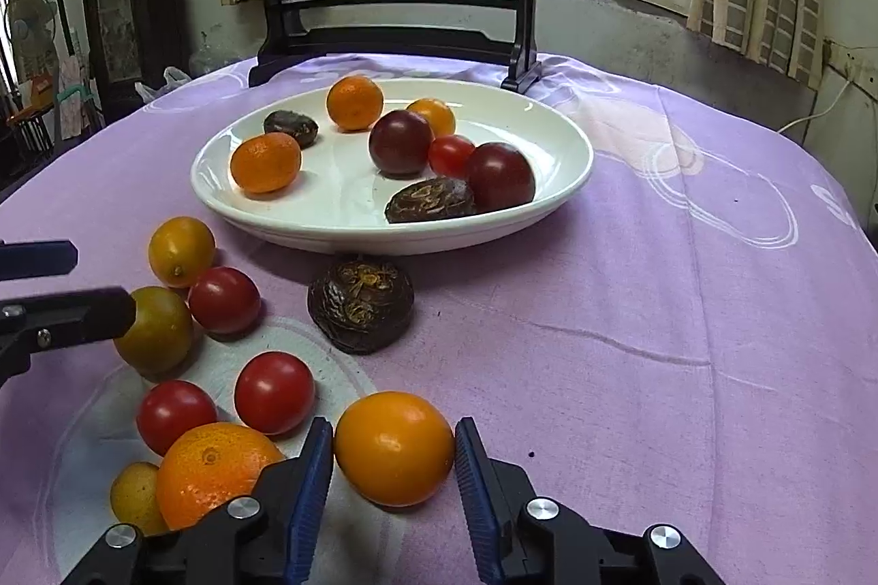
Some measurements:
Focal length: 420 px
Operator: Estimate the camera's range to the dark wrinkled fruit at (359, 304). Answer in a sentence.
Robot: The dark wrinkled fruit at (359, 304) sits about 16.1 cm away.
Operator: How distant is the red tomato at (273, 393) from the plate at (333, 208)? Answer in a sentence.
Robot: It's about 13.0 cm.
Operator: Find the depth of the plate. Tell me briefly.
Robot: 23.0 cm from the camera.
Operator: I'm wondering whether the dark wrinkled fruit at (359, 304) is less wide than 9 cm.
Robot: yes
